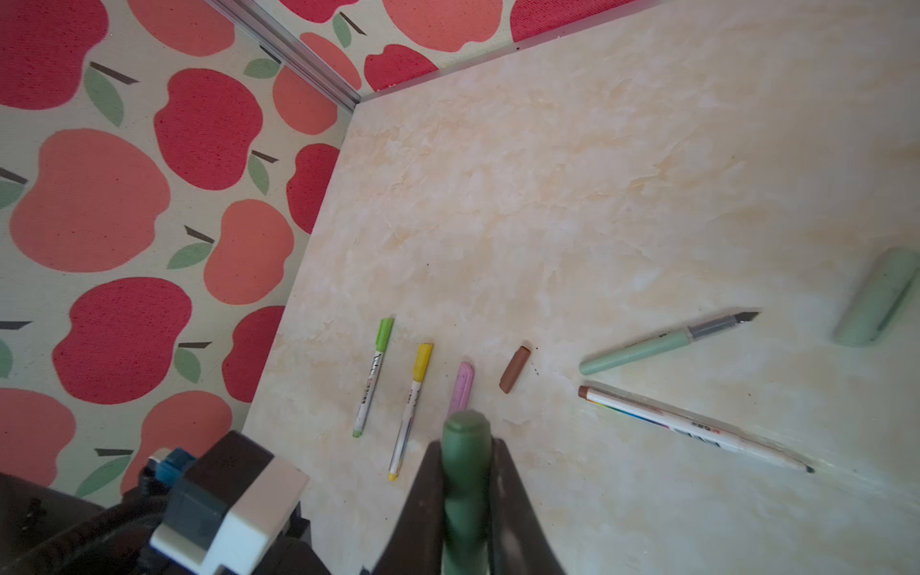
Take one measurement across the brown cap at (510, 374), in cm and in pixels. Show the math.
Actual size ≈ 4.3 cm
Edges: (502, 390), (525, 348)
Apparent size = √((525 - 502)² + (390 - 348)²) = 48 px
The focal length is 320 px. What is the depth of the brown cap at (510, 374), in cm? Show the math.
Depth = focal length × actual size / apparent size = 320 × 4.3 / 48 = 28.7 cm
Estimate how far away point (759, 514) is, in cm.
19.1
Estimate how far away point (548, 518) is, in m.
0.256
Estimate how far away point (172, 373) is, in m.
0.541
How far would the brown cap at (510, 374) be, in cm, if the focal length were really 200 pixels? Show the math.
Depth = focal length × actual size / apparent size = 200 × 4.3 / 48 = 17.9 cm
